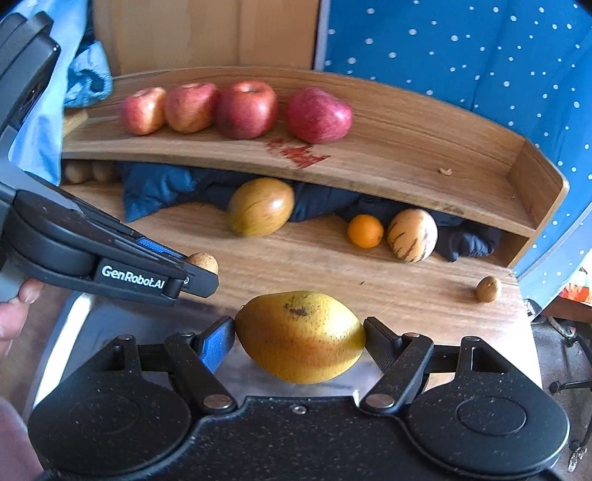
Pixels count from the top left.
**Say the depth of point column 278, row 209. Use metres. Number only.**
0.252

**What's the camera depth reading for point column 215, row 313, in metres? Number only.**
0.206

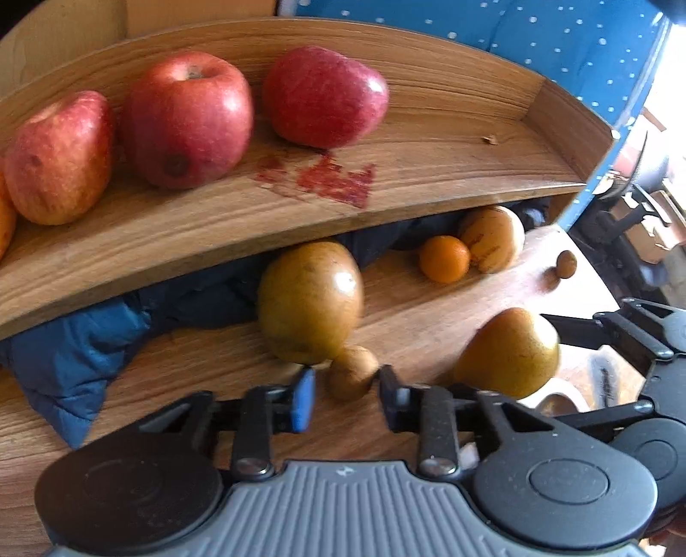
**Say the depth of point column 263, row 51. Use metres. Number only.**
0.138

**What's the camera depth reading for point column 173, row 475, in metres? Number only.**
0.051

